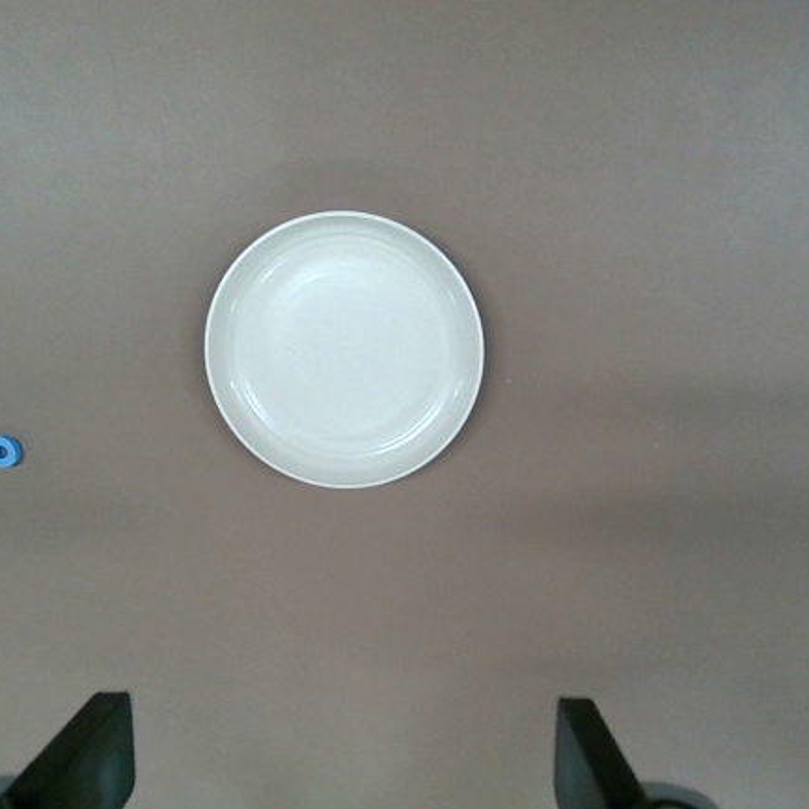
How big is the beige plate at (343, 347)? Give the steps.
True span ≈ 19.9 cm
Edge pixels: (245, 250), (442, 448)
Span in the image = √((442 − 245)² + (448 − 250)²) = 279 px
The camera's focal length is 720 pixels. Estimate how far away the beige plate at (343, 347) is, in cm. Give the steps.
Distance from the camera = focal length × true span / span in the image = 720 × 19.9 / 279 = 51.4 cm
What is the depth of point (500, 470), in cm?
56.4
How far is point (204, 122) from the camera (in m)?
0.49
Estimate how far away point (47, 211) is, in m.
0.51
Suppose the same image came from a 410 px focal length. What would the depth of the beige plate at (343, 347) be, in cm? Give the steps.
Distance from the camera = focal length × true span / span in the image = 410 × 19.9 / 279 = 29.2 cm
